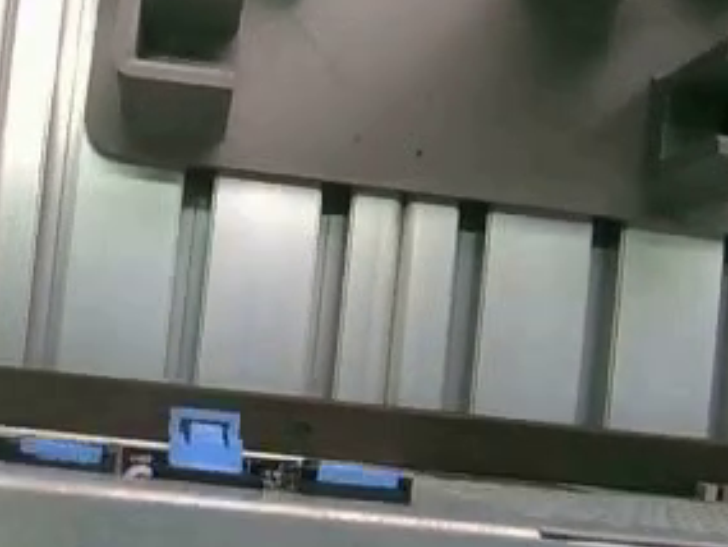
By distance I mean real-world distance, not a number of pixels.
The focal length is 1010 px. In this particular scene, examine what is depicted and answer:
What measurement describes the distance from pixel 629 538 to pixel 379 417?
5.98 inches

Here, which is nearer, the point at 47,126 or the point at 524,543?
the point at 524,543

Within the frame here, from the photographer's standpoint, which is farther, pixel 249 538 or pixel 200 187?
pixel 200 187

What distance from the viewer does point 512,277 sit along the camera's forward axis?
0.306 metres

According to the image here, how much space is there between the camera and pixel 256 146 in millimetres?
291

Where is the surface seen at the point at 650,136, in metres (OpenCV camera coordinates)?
(0.080, -0.038, 0.311)

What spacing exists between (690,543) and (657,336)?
192 mm

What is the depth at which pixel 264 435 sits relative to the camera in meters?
0.266

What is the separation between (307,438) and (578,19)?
146 mm

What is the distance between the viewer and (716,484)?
282 millimetres

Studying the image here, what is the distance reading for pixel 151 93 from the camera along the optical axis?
257 millimetres

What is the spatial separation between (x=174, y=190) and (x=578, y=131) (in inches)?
4.63

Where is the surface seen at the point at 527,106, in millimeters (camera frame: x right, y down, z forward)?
(46, -47, 308)

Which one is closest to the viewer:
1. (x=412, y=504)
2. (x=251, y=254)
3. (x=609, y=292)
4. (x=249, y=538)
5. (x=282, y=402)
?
(x=249, y=538)

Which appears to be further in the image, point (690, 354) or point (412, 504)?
point (690, 354)

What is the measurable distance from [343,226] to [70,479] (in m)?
0.194

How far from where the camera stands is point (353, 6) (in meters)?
0.301

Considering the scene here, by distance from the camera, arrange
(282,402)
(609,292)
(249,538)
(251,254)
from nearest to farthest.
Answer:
(249,538) → (282,402) → (251,254) → (609,292)

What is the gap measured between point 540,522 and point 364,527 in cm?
2.9

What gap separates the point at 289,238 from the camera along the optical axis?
29.4cm

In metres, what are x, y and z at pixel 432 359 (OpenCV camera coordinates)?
(0.019, 0.025, 0.297)

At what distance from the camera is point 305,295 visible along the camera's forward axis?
292 mm

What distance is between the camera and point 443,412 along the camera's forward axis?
28.0cm
